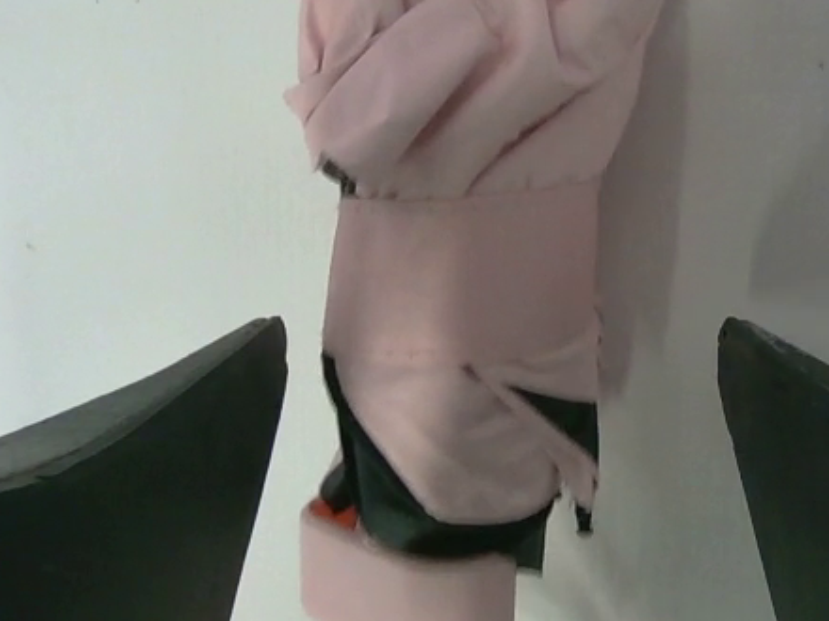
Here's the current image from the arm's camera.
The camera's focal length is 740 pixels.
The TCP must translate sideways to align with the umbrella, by 0.3 centimetres to the left.
